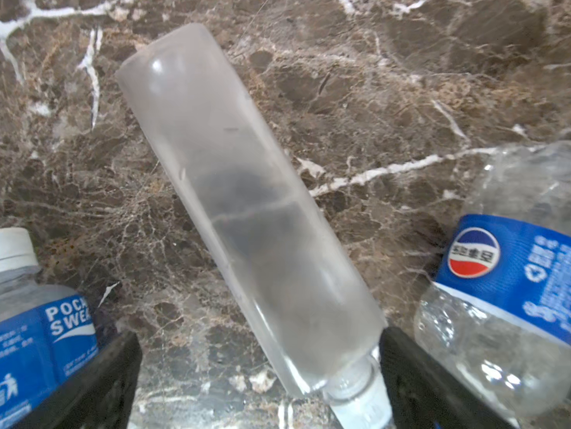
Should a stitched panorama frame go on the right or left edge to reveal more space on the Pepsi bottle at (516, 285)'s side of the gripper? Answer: Right.
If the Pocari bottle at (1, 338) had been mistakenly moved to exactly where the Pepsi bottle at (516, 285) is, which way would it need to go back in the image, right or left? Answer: Left.
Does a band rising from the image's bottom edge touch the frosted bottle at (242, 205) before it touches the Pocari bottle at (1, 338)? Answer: No.
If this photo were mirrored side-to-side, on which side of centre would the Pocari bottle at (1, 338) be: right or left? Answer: Right.
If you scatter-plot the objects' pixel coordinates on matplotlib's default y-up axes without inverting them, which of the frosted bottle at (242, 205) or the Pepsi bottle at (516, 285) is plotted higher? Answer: The Pepsi bottle.
